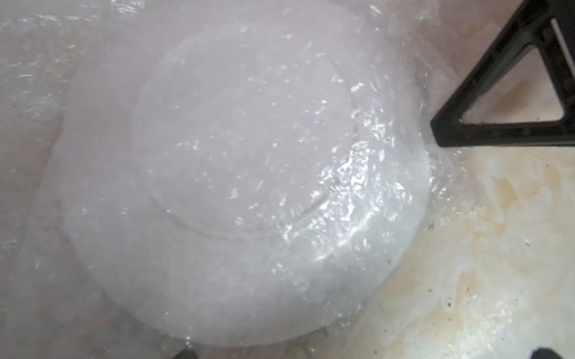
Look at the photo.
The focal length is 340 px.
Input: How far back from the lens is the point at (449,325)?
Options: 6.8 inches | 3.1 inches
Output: 6.8 inches
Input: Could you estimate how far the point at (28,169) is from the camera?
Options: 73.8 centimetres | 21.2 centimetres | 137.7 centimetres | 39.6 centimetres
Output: 21.2 centimetres
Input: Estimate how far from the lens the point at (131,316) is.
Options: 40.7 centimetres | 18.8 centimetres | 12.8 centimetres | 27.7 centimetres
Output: 18.8 centimetres
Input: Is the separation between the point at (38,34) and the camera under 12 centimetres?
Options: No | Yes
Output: No
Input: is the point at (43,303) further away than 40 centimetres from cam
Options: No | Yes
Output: No
